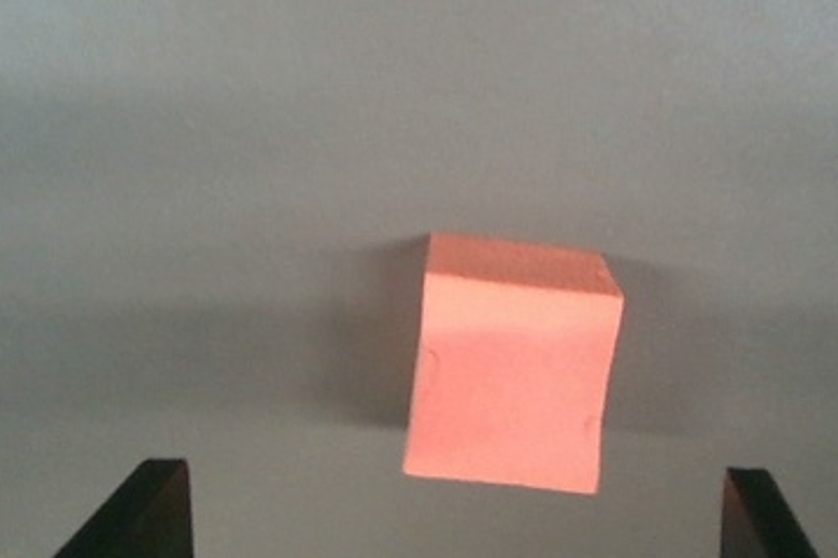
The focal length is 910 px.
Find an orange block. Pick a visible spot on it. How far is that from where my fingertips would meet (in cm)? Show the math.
Where the fingertips would meet: pixel (458, 518), depth ≈ 16.4 cm
Orange block: pixel (520, 319), depth ≈ 26.1 cm
Ahead = object depth − fingertip depth = 26.1 − 16.4 = 9.7 cm
Right of the fingertips ≈ 1.2 cm
Down from the fingertips ≈ -2.1 cm
Total distance = √(ahead² + right² + down²) = √(9.7² + 1.2² + (-2.1)²) = 10.0 cm
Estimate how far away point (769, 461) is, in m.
0.334
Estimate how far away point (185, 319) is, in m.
0.314
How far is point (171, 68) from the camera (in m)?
0.301
